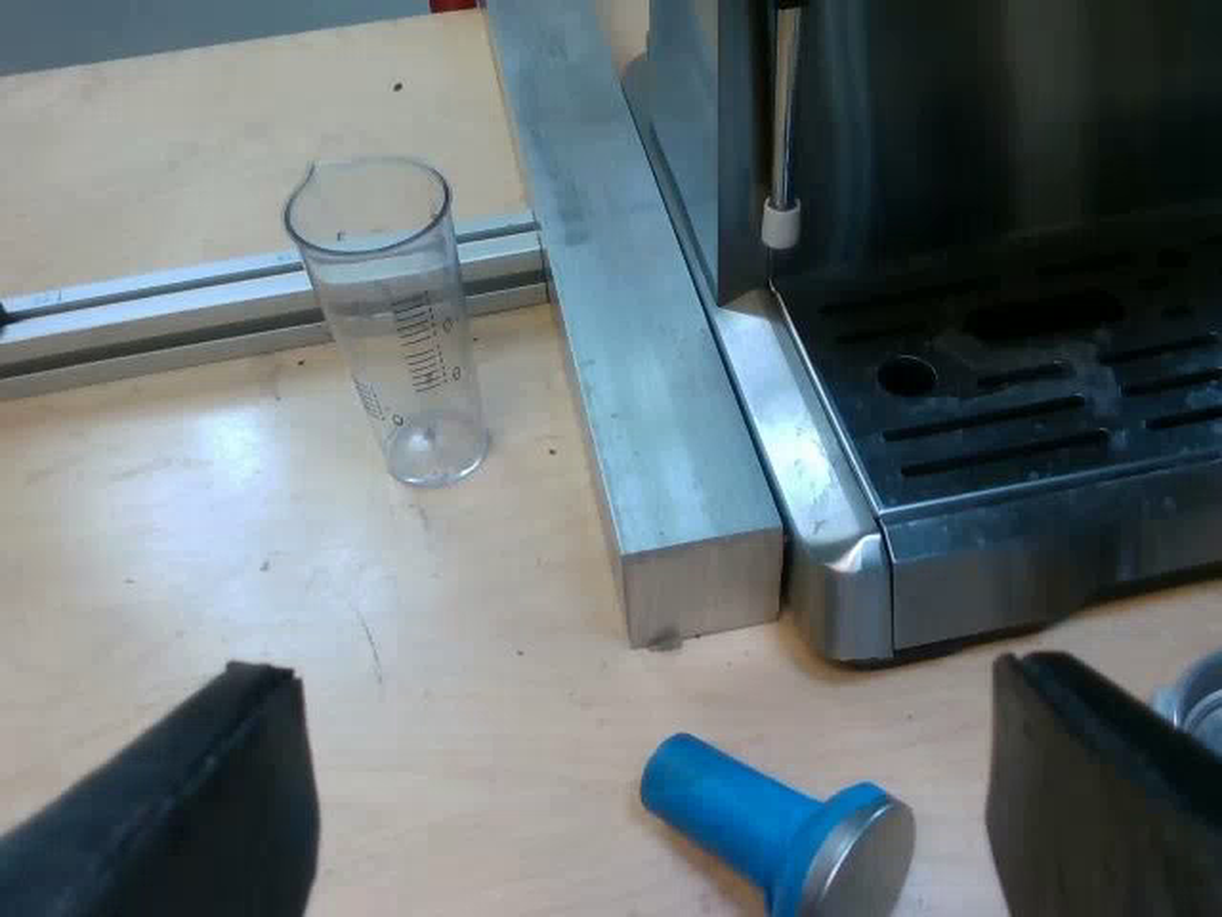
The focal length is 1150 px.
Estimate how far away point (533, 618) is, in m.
0.395
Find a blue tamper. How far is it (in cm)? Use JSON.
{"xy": [833, 858], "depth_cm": 28.2}
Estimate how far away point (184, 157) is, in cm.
59.8
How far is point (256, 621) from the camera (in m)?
0.401
